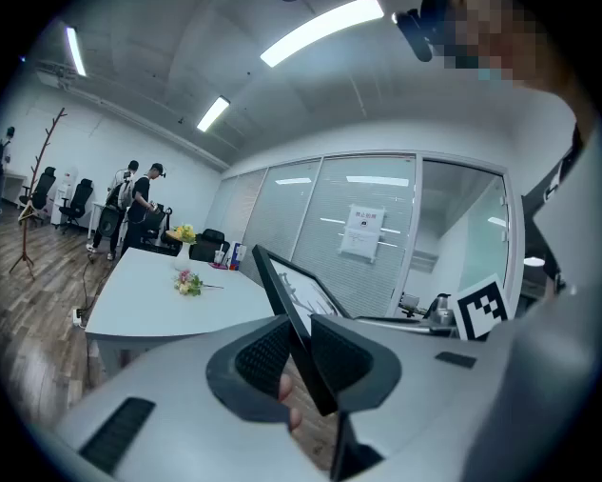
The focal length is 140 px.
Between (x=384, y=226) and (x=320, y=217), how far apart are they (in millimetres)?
654

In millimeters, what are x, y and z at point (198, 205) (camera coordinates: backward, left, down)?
(-3437, 2876, -1007)

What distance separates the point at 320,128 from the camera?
6.344 feet

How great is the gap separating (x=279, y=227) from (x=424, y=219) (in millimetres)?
2769

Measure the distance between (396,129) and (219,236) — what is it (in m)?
2.753

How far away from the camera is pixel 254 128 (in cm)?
292.6

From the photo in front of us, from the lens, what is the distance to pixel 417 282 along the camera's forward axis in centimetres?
219.3

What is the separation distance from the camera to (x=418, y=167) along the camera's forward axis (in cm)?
103.9

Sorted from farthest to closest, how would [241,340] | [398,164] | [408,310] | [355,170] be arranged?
1. [408,310]
2. [355,170]
3. [398,164]
4. [241,340]

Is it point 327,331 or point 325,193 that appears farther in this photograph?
point 325,193

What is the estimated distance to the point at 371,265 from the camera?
111.8cm

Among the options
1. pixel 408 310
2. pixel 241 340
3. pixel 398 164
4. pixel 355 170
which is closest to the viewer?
pixel 241 340

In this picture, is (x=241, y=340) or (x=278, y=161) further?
(x=278, y=161)

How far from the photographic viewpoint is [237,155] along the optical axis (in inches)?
138.44

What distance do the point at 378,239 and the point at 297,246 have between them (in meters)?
0.836

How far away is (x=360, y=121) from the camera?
1.545 metres

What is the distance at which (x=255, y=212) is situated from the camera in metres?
2.230

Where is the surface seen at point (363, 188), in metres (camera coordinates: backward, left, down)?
(-1.309, -0.623, -0.524)

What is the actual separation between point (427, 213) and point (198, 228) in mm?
5539

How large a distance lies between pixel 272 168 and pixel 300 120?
3.864ft

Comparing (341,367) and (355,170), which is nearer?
(341,367)

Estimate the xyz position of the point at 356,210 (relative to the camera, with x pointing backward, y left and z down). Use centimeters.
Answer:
(-129.7, -52.5, -29.5)

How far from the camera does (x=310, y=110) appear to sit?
2.184 metres
